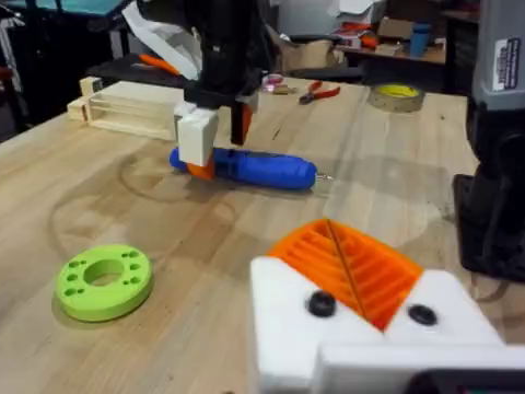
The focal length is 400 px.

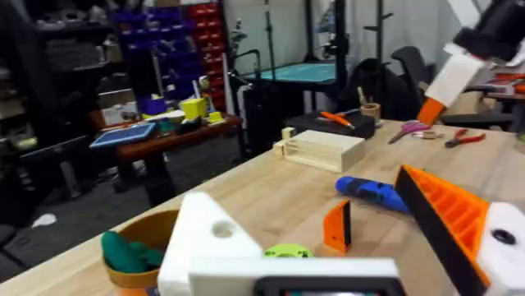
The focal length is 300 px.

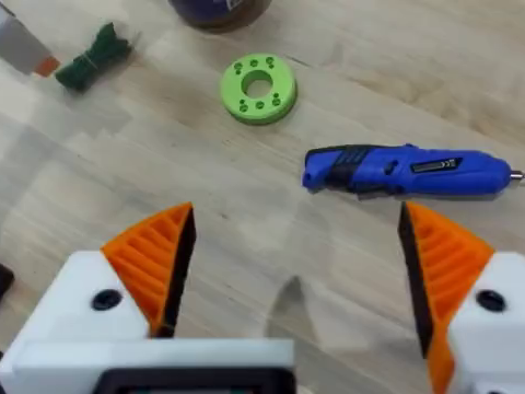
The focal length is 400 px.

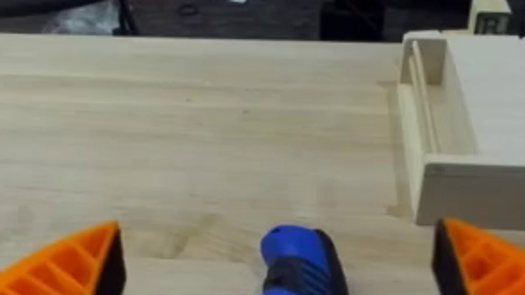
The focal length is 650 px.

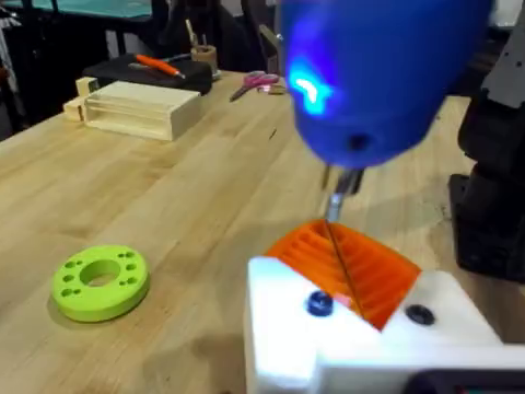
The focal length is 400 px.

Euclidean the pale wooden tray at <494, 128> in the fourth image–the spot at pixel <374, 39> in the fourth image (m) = 1.22
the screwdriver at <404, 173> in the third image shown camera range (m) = 0.39
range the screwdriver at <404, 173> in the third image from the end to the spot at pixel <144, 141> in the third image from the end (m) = 0.30
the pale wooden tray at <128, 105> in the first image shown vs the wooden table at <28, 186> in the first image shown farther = pale wooden tray
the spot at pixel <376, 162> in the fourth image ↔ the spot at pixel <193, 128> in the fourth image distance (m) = 0.15
